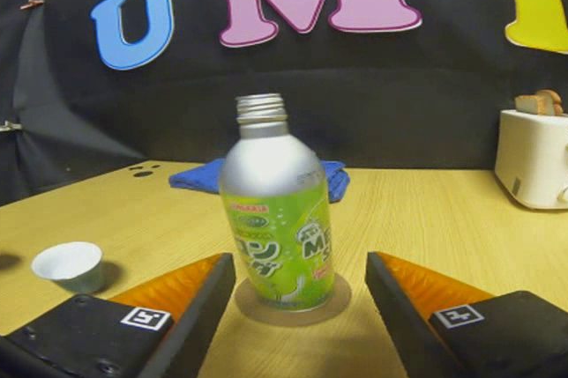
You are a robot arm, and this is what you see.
required jaw opening for the bottle at 277,211 (centimetres) = 6.1
nearer of the bottle at 277,211 and the coaster at 252,307 = bottle
